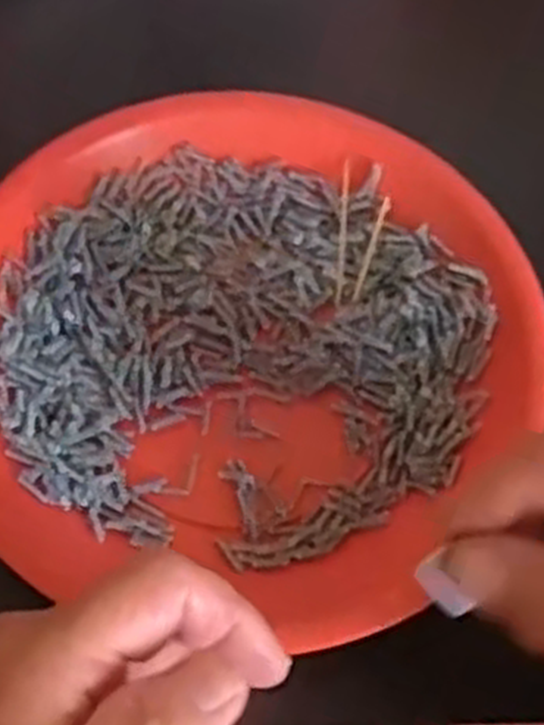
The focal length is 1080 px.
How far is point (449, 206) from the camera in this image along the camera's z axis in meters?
0.378

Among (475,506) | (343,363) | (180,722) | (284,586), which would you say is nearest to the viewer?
(180,722)

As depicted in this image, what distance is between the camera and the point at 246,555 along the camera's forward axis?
33.4 centimetres

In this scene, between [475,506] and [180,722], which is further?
[475,506]

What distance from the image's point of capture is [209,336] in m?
0.368

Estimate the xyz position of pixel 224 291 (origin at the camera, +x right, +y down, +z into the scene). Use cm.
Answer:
(-1.7, -2.4, 37.5)

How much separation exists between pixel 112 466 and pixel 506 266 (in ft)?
0.476

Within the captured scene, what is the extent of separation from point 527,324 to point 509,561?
118 mm

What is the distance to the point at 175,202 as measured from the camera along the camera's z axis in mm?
389

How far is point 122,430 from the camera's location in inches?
13.83

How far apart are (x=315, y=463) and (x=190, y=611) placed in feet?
0.362

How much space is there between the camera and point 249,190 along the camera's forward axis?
39.3cm

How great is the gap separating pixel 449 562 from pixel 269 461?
0.101 meters

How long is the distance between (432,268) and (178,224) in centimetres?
9.0

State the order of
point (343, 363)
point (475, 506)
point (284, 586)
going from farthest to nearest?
1. point (343, 363)
2. point (284, 586)
3. point (475, 506)

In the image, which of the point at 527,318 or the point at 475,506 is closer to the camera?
the point at 475,506

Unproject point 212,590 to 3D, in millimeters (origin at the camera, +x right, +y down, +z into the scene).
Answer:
(-14, 55, 256)

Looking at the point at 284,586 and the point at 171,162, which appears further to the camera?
the point at 171,162

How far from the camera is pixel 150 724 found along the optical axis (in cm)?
22.5

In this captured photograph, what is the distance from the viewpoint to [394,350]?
0.367 m

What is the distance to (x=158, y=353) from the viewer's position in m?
0.363

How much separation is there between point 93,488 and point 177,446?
0.104ft

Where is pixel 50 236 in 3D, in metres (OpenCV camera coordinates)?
(-0.075, -0.043, 0.370)
